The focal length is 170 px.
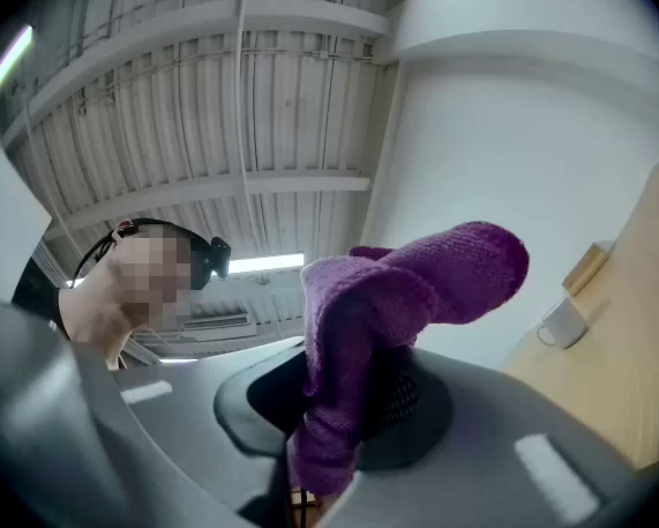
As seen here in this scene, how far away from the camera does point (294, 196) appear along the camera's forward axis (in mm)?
2010

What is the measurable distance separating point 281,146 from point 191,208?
4.230ft

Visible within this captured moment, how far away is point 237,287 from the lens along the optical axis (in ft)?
8.98

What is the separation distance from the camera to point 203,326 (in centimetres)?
307.2

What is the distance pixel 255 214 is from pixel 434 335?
7.694 ft

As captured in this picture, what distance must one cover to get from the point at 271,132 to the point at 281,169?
40.0cm

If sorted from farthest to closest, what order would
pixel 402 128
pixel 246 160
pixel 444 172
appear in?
pixel 246 160
pixel 402 128
pixel 444 172

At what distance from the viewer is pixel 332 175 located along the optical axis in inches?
72.38

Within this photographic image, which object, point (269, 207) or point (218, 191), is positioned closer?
point (218, 191)

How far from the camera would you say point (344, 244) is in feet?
9.09

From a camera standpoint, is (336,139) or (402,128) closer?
(402,128)

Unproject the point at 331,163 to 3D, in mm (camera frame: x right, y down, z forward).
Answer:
(16, -1136, 1806)

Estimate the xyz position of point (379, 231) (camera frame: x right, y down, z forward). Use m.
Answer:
(0.597, -0.388, 2.034)

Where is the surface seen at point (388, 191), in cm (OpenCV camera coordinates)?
(62.2, -77.0, 170.4)

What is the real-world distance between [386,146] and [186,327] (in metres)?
4.51

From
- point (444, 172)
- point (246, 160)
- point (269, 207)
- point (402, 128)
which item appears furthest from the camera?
point (269, 207)

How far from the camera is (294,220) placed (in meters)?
2.24

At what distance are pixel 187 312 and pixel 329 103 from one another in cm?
419.3

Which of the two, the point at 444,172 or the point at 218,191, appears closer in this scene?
the point at 444,172

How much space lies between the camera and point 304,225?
2343 millimetres

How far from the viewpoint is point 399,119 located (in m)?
1.25

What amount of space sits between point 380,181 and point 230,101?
1.70 meters

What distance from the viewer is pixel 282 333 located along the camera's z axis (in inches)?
151.91
